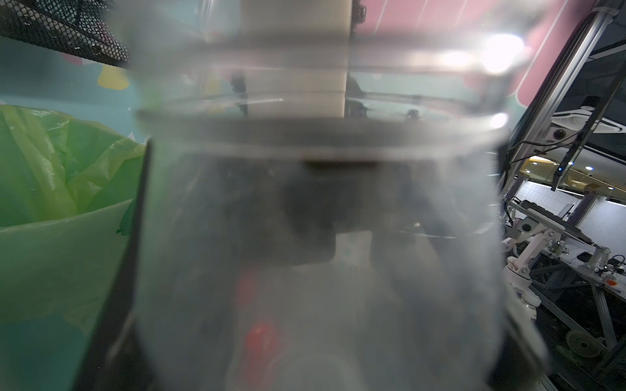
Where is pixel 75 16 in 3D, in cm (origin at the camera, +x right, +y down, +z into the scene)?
(-35.9, -24.3, 32.6)

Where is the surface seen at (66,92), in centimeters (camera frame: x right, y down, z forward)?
(-53.1, -19.5, 46.4)

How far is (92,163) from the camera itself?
28.0 centimetres

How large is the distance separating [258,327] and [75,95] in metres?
0.71

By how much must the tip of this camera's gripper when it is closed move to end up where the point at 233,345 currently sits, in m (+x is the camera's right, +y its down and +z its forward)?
(-0.017, -0.020, -0.050)

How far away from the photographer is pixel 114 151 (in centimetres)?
28.2

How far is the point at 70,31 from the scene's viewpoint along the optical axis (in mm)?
310

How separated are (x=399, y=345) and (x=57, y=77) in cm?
71.7

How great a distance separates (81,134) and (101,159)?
37 millimetres

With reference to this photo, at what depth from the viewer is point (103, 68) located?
1.691ft

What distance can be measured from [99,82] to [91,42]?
246mm

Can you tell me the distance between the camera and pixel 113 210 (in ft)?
0.55

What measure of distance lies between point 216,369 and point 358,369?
30 millimetres

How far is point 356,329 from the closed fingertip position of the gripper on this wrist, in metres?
0.06

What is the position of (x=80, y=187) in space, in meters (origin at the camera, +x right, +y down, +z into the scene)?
(-0.292, -0.003, 0.270)

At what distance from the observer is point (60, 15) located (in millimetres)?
309

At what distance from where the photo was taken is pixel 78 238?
0.15 metres

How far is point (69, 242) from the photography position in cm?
14.5

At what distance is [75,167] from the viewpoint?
0.27m

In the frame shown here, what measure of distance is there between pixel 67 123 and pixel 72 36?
14.1cm
